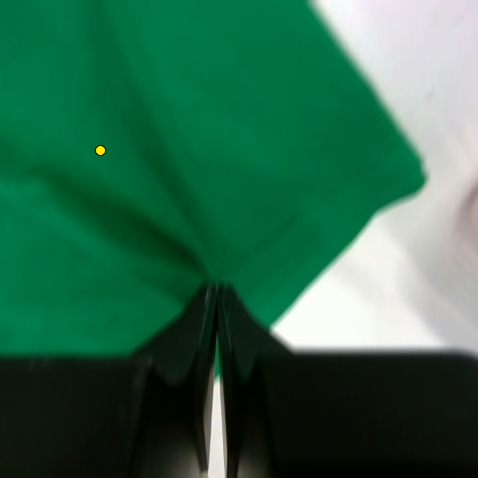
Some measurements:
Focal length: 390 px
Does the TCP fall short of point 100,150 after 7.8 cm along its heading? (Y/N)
N
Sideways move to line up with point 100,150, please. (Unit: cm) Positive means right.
-4.5
